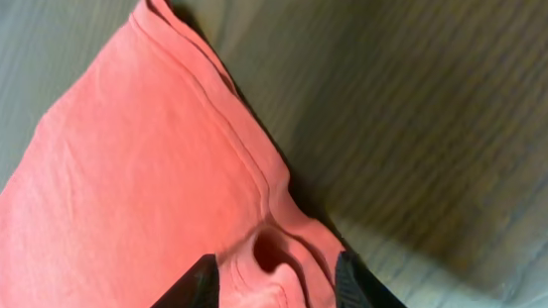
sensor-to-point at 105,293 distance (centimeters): 22
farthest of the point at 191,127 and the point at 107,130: point at 107,130
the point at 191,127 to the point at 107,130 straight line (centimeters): 8
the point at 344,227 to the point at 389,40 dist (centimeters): 7
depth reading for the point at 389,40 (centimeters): 12
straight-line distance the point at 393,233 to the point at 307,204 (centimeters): 4
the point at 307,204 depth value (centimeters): 14
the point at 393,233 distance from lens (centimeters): 12
